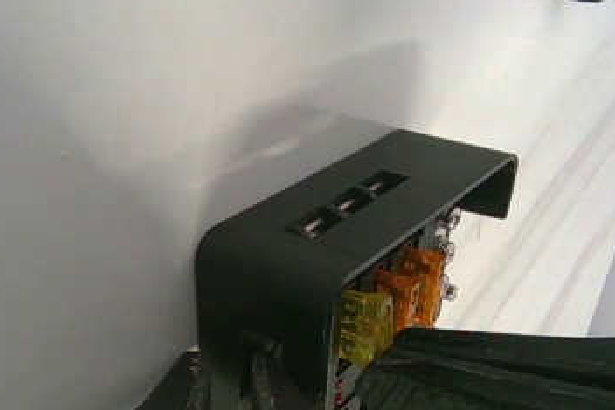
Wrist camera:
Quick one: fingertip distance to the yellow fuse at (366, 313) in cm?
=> The distance from the fingertips to the yellow fuse at (366, 313) is 3.7 cm.
